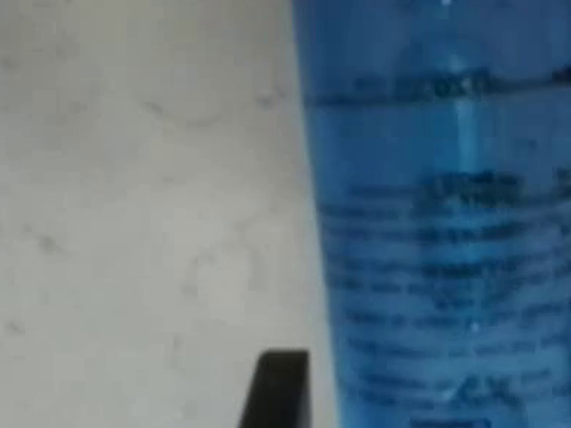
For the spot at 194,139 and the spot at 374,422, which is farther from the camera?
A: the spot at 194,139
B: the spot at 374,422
A: the spot at 194,139
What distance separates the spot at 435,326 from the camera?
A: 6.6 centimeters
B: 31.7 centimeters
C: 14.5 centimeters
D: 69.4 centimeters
C: 14.5 centimeters
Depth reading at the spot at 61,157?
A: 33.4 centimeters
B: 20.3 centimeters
B: 20.3 centimeters
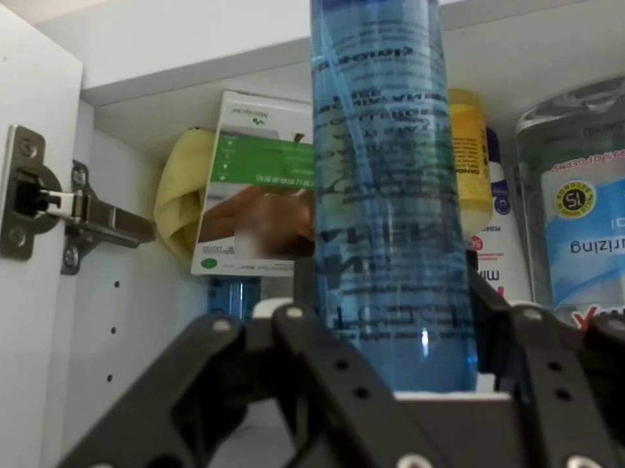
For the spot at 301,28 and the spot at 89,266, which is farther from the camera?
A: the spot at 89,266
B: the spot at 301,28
A: the spot at 89,266
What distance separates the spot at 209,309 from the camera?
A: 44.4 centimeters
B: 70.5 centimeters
A: 44.4 centimeters
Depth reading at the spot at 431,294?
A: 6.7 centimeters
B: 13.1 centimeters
B: 13.1 centimeters
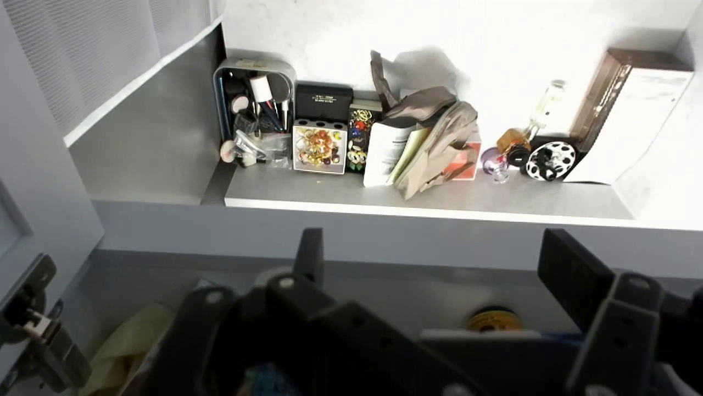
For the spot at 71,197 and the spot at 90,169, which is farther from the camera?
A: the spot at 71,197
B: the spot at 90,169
B: the spot at 90,169
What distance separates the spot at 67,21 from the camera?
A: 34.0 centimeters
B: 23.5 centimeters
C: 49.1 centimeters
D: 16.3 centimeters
A: 34.0 centimeters
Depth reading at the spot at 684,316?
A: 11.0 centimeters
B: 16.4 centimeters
A: 11.0 centimeters
